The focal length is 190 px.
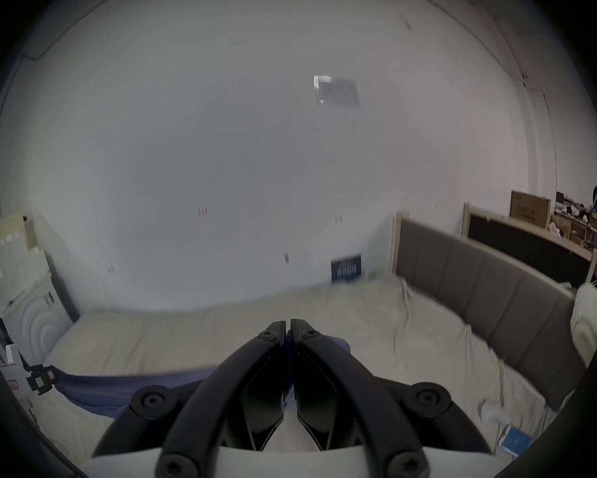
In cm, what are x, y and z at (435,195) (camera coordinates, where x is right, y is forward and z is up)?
(87.1, 99.5, 27.5)

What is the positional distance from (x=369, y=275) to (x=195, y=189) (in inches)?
36.54

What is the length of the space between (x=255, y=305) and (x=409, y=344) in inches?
25.67

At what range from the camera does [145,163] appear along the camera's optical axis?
1.974ft

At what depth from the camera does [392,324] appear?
0.595 meters

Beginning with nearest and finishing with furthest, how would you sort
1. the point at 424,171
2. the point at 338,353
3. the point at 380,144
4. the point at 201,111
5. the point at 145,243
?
1. the point at 338,353
2. the point at 201,111
3. the point at 145,243
4. the point at 380,144
5. the point at 424,171

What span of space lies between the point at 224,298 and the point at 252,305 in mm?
167

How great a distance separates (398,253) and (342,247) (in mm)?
305

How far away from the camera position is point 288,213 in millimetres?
825

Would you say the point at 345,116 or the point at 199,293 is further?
the point at 199,293

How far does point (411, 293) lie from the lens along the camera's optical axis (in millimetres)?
695

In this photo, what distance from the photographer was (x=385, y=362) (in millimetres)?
461

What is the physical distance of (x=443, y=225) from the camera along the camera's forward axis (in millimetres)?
1093

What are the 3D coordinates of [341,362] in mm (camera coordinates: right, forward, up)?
(17, 64, -48)

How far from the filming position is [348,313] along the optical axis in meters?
0.697

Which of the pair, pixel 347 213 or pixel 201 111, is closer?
pixel 201 111

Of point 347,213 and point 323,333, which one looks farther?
point 347,213

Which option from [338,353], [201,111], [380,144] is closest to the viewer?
[338,353]

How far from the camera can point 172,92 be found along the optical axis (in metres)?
0.533

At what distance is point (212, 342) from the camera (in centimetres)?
60.7

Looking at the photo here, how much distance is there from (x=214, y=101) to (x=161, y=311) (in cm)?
104.6

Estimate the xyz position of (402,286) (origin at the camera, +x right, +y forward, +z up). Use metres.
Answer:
(0.476, 0.771, -0.213)

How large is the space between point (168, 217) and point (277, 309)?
62.6 centimetres
